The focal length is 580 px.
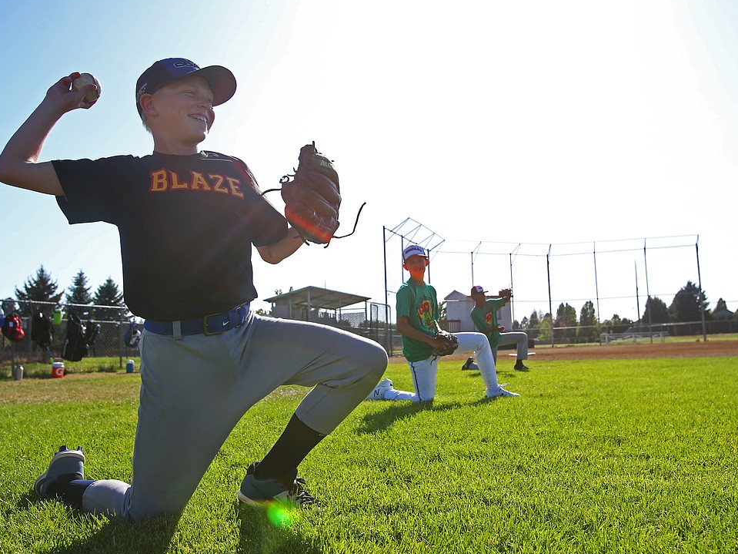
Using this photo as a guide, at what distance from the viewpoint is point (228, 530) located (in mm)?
2443

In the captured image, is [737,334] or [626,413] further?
[737,334]

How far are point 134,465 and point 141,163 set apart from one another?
1373 millimetres

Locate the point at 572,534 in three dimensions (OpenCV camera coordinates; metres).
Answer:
(0.81, 1.03, 2.34)

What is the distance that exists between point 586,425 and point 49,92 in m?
4.46

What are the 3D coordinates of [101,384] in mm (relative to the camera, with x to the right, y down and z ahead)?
(-5795, 2322, 12249)

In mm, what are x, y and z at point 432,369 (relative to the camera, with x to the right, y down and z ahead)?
(770, 1137, 7109)

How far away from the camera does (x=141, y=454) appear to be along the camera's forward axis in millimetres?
2475

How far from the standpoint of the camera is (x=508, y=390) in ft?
26.5

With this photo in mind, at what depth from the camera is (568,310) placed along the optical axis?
3466 cm

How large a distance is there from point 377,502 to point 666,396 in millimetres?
5076

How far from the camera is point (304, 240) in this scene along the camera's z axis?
2944 mm

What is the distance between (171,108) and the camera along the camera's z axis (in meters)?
2.83

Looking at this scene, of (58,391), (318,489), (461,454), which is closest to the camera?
(318,489)

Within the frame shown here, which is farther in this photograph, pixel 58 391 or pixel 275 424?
pixel 58 391

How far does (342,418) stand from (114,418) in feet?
14.0

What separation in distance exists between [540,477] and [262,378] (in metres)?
1.69

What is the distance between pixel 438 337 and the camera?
7.08 metres

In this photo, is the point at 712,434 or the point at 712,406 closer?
the point at 712,434

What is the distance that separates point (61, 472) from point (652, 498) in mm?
2993

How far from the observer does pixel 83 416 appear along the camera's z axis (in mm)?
6300

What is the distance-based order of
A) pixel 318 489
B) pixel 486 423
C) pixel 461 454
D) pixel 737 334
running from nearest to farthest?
1. pixel 318 489
2. pixel 461 454
3. pixel 486 423
4. pixel 737 334

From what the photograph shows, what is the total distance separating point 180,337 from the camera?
2.50 meters
